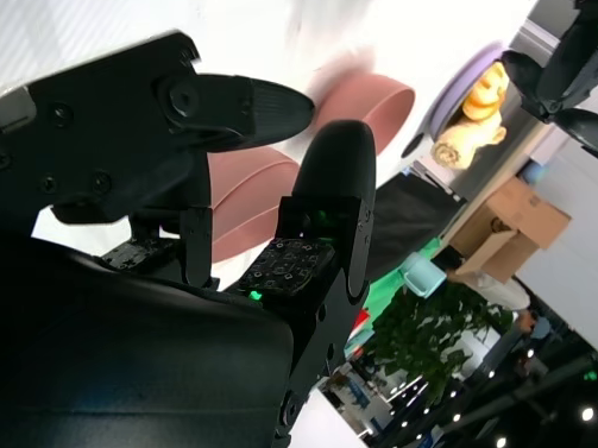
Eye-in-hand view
Relative to the camera, pixel (263, 163) sits at a depth of 14 in.
When pixel (536, 183) and pixel (402, 140) are compared by distance to the camera, the closer is pixel (402, 140).
From the lens, pixel (508, 409) is about 182 in away.
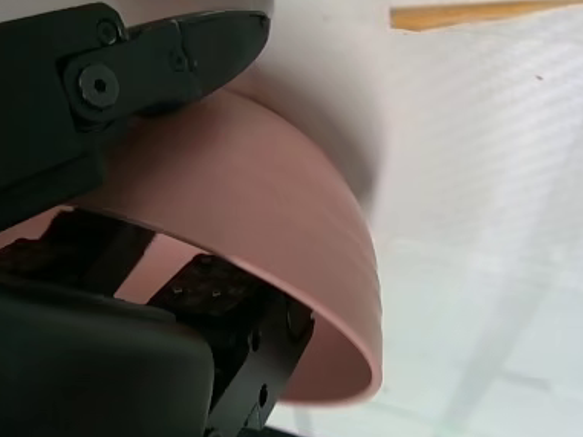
Relative to the camera, pixel (381, 207) sits at a depth of 8 in.
From the lens, pixel (357, 115) is about 7 in away.
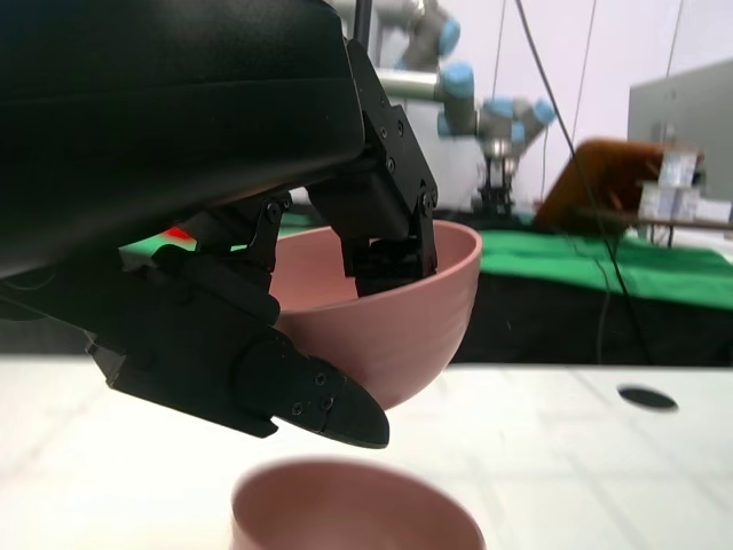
Relative to the camera, pixel (133, 387) sits at a depth of 3 in.
From the lens, pixel (386, 512) is about 9 in away.
